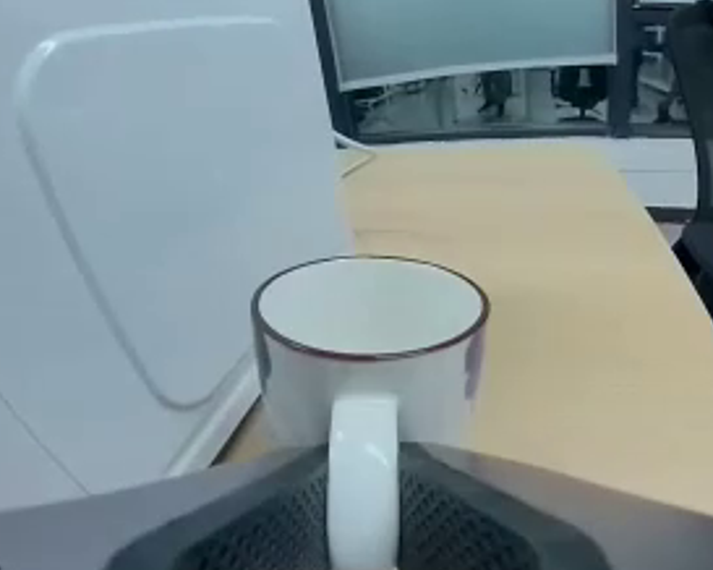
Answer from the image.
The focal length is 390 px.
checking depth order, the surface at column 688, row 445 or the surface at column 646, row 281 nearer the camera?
the surface at column 688, row 445

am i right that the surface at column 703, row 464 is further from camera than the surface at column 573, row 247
no

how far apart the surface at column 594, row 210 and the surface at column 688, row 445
30.3 centimetres

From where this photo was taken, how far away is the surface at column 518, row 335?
26.6 centimetres

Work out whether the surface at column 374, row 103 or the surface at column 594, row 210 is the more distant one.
the surface at column 374, row 103

